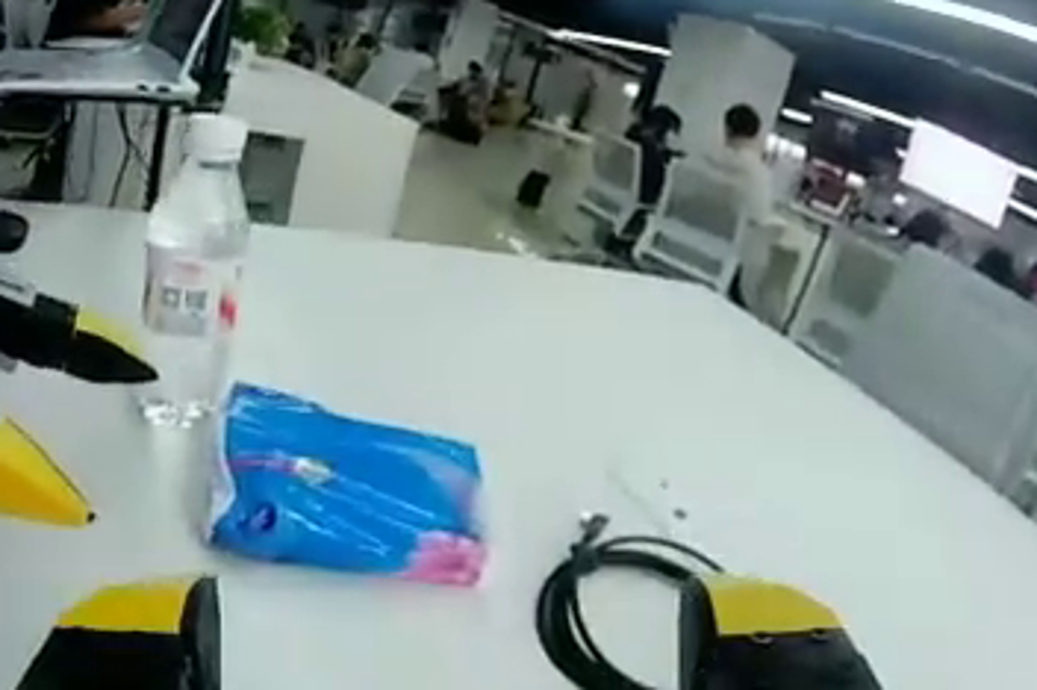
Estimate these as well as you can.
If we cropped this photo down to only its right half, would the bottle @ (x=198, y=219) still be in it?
No.
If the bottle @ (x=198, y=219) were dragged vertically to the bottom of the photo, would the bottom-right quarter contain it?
No.
